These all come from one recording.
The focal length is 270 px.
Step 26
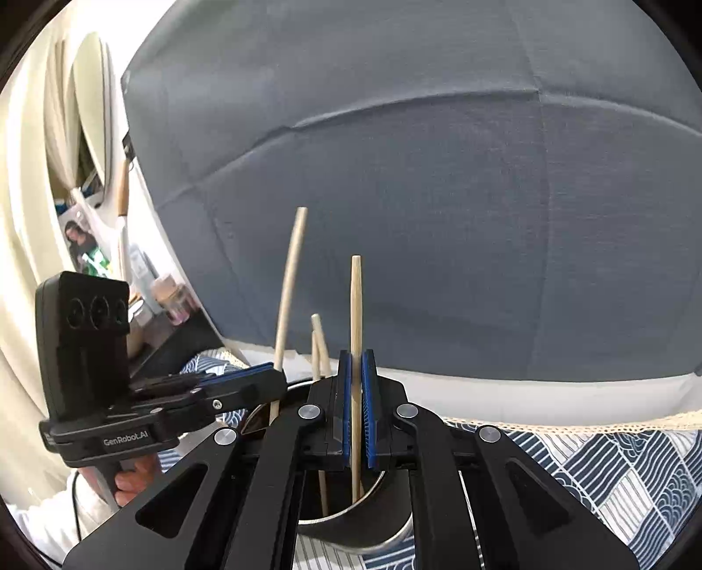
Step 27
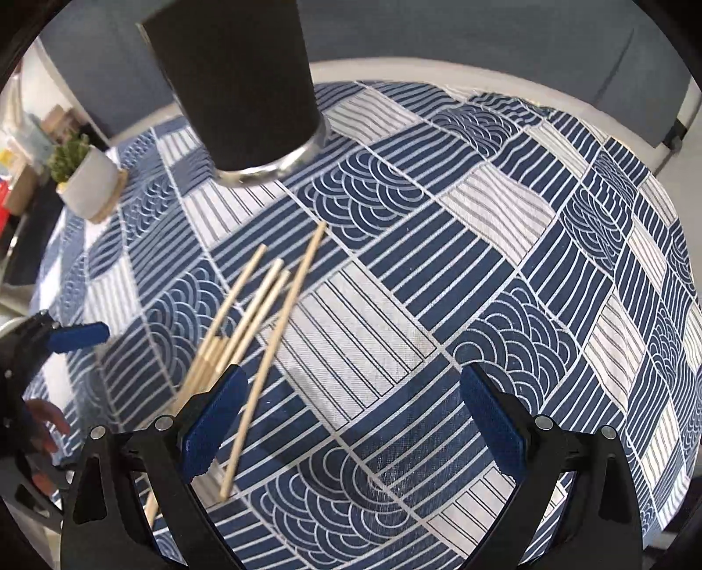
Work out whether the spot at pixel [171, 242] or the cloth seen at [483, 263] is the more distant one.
The spot at pixel [171, 242]
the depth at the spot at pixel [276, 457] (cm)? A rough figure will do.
12 centimetres
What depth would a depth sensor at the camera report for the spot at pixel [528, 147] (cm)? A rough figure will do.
19 centimetres
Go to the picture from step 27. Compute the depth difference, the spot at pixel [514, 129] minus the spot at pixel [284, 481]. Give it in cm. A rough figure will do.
8 centimetres
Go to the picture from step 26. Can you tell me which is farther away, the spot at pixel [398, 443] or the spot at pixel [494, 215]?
The spot at pixel [494, 215]
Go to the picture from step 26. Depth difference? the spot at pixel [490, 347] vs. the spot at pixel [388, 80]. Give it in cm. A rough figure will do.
11 centimetres
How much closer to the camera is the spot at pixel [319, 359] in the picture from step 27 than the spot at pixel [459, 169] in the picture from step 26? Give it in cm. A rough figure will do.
3 centimetres
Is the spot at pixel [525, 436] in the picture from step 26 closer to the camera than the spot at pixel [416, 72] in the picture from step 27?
Yes
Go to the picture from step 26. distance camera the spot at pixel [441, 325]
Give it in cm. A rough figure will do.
27 centimetres
